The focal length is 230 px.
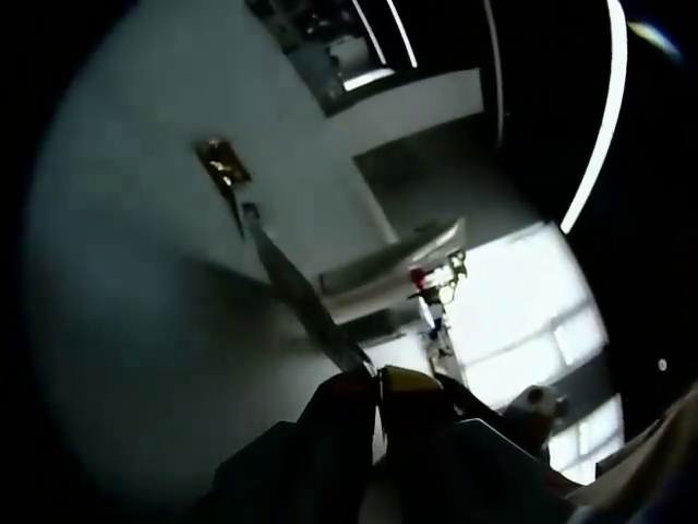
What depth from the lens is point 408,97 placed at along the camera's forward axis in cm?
208.7

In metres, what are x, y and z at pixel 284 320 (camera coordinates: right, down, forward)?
(-0.082, 0.049, 0.204)

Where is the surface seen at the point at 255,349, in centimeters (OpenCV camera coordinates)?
(-8.8, 6.3, 15.5)

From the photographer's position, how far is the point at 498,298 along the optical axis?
7.018 feet

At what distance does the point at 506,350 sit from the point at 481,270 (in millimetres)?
909

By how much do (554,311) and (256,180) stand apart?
2.691 metres

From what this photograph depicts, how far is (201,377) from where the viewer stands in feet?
0.326

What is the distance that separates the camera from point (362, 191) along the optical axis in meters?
1.002

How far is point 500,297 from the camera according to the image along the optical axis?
2136 mm

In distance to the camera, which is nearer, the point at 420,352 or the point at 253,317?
the point at 253,317

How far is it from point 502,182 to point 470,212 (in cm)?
67.6

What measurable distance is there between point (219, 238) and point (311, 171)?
329 mm

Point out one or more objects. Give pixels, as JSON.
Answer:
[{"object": "grey wall", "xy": [142, 273]}]

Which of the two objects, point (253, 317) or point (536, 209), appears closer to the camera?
point (253, 317)

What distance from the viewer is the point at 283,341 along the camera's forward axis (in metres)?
0.189

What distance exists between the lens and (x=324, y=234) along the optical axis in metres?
0.387

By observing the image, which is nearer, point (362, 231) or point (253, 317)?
point (253, 317)

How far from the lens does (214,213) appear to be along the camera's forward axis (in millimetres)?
159
